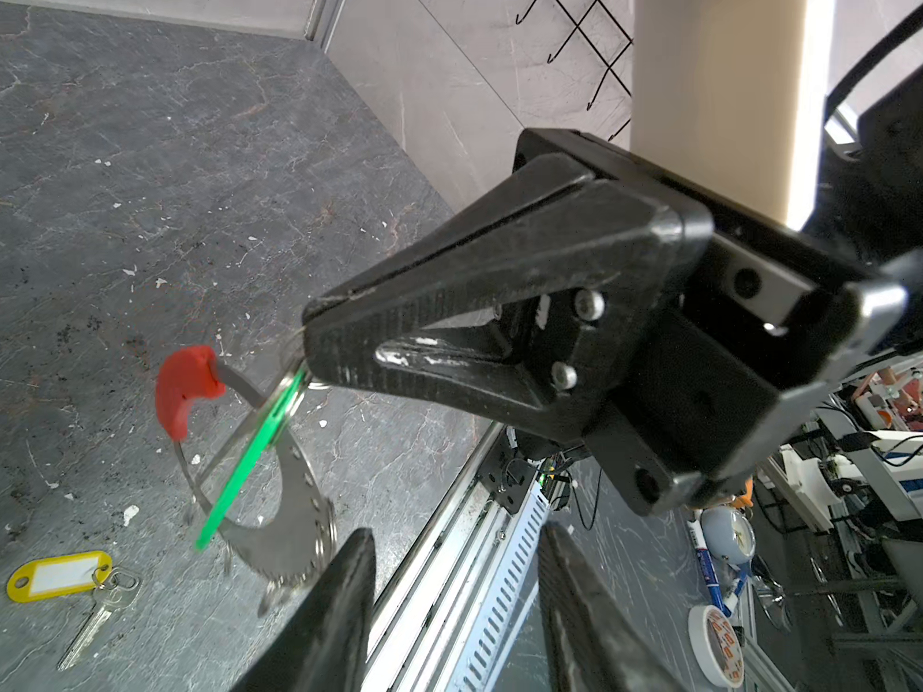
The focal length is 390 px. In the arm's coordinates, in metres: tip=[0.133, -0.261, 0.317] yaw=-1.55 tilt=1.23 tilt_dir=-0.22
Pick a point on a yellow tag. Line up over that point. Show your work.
Yellow tag: pixel (49, 578)
Going straight down, the gripper lands at: (227, 633)
Gap right in the image ≈ -0.116 m
Gap up in the image ≈ 0.024 m
Image right, in the arm's axes = (cos(yaw), sin(yaw)) = (cos(-1.55), sin(-1.55)) = (0.021, -1.000)
Image up, in the arm's axes = (-sin(yaw), cos(yaw)) = (1.000, 0.021)
Move = gap right × image right + gap up × image up = -0.116 × (0.021, -1.000) + 0.024 × (1.000, 0.021) = (0.022, 0.117) m
Goal = tip + move = (0.133, -0.261) + (0.022, 0.117) = (0.155, -0.144) m
Length of the move = √(0.022² + 0.117²) = 0.119 m
Already lined up (within 0.02 m)? 0.119 ≥ 0.02, so no
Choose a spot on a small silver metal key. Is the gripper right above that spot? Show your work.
Small silver metal key: pixel (115, 597)
Going straight down, the gripper lands at: (227, 633)
Gap right in the image ≈ -0.078 m
Gap up in the image ≈ 0.017 m
Image right, in the arm's axes = (cos(yaw), sin(yaw)) = (cos(-1.55), sin(-1.55)) = (0.021, -1.000)
Image up, in the arm's axes = (-sin(yaw), cos(yaw)) = (1.000, 0.021)
Move = gap right × image right + gap up × image up = -0.078 × (0.021, -1.000) + 0.017 × (1.000, 0.021) = (0.015, 0.078) m
Goal = tip + move = (0.133, -0.261) + (0.015, 0.078) = (0.148, -0.183) m
Length of the move = √(0.015² + 0.078²) = 0.079 m
Lined up (within 0.02 m)? 0.079 ≥ 0.02, so no
